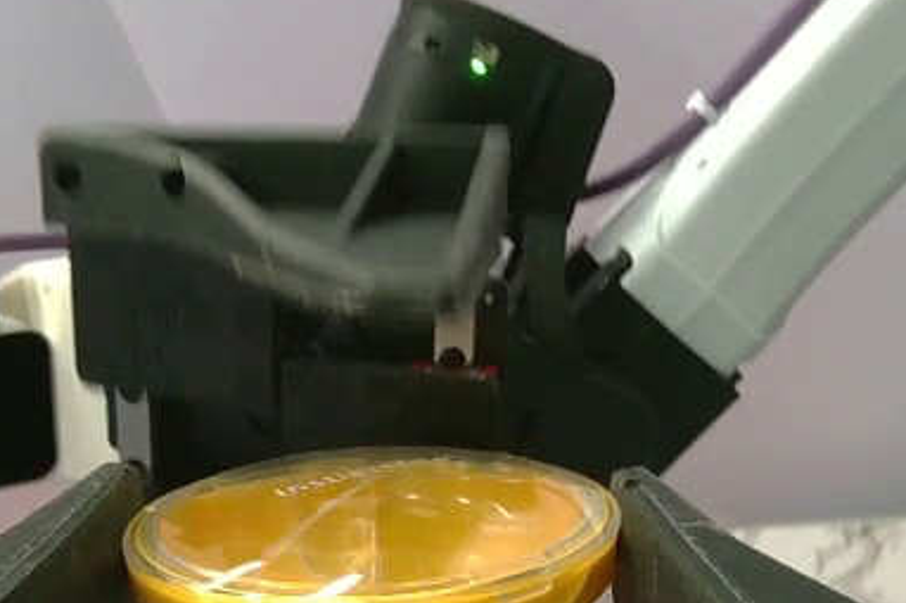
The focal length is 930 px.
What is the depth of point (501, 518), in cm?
14.1
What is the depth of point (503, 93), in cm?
26.2
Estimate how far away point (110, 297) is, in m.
0.213
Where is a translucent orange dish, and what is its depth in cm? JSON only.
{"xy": [356, 573], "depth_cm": 12.1}
